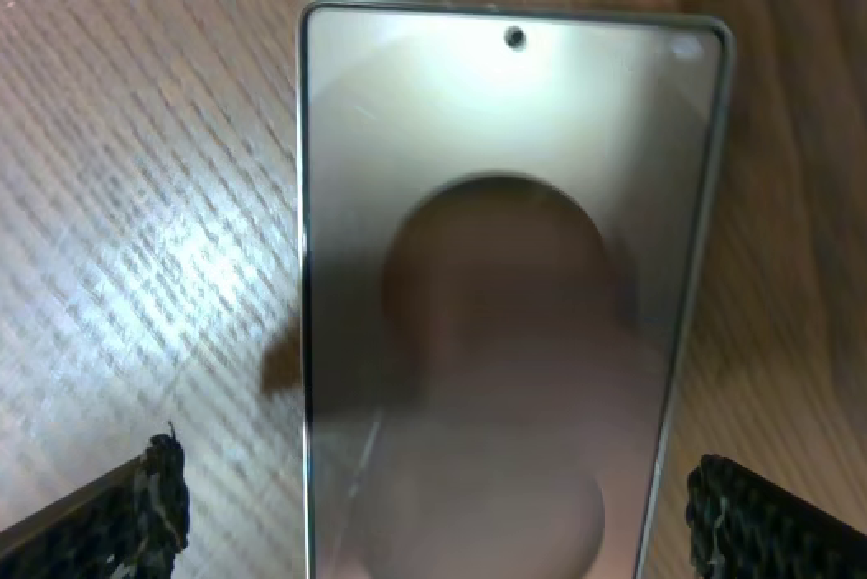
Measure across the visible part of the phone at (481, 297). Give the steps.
True size ≈ 8.4 cm
Edges: (304, 297), (691, 297)
Apparent size = 691 - 304 = 387 px
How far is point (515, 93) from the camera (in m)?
0.104
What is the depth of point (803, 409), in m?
0.125
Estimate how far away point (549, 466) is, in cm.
12.6
